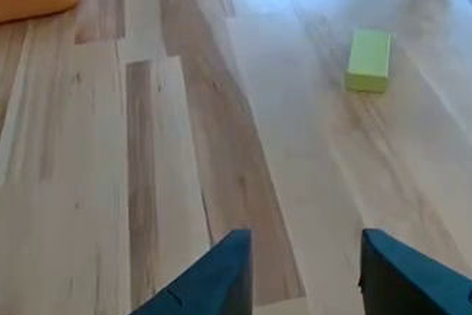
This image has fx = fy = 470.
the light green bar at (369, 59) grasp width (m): 0.027
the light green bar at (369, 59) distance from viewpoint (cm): 34.8
